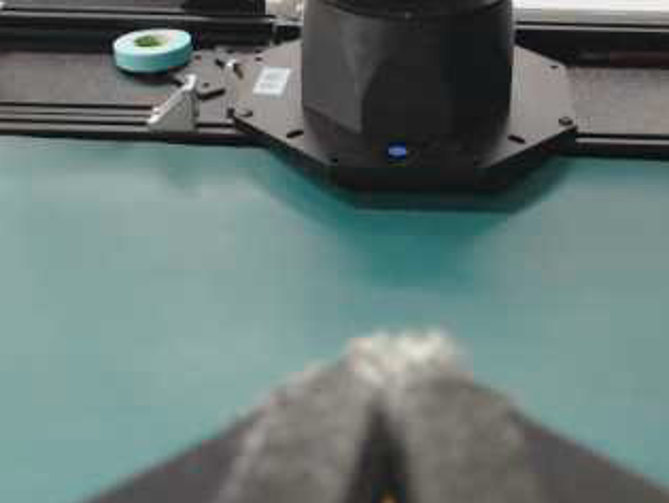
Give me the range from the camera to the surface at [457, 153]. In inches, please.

29.5

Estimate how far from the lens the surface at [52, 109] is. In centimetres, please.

83.4

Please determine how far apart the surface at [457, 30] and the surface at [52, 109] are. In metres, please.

0.256

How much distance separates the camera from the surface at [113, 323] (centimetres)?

64.6

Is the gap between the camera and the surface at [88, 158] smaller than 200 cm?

Yep

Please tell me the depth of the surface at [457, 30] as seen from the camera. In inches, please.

28.8

